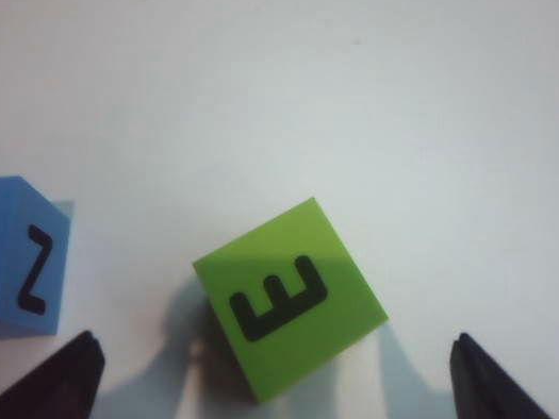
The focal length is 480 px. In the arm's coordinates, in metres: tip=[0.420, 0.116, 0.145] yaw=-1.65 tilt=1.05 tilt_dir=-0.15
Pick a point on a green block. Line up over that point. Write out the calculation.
Green block: pixel (291, 297)
Spot straight below the gripper: (268, 377)
Offset right in the picture ≈ 0.006 m
Offset up in the picture ≈ 0.025 m
Picture right, in the arm's axes = (cos(yaw), sin(yaw)) = (cos(-1.65), sin(-1.65)) = (-0.079, -0.997)
Picture up, in the arm's axes = (-sin(yaw), cos(yaw)) = (0.997, -0.079)
Move = offset right × picture right + offset up × picture up = 0.006 × (-0.079, -0.997) + 0.025 × (0.997, -0.079) = (0.024, -0.008) m
Goal = tip + move = (0.420, 0.116) + (0.024, -0.008) = (0.444, 0.108) m
Length of the move = √(0.024² + (-0.008)²) = 0.025 m
Lined up before moving (within 0.02 m)? 0.025 ≥ 0.02, so no
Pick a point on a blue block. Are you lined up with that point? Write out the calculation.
Blue block: pixel (21, 235)
Spot straight below the gripper: (268, 377)
Offset right in the picture ≈ -0.092 m
Offset up in the picture ≈ 0.045 m
Picture right, in the arm's axes = (cos(yaw), sin(yaw)) = (cos(-1.65), sin(-1.65)) = (-0.079, -0.997)
Picture up, in the arm's axes = (-sin(yaw), cos(yaw)) = (0.997, -0.079)
Move = offset right × picture right + offset up × picture up = -0.092 × (-0.079, -0.997) + 0.045 × (0.997, -0.079) = (0.052, 0.088) m
Goal = tip + move = (0.420, 0.116) + (0.052, 0.088) = (0.472, 0.204) m
Length of the move = √(0.052² + 0.088²) = 0.102 m
Lined up (within 0.02 m)? 0.102 ≥ 0.02, so no
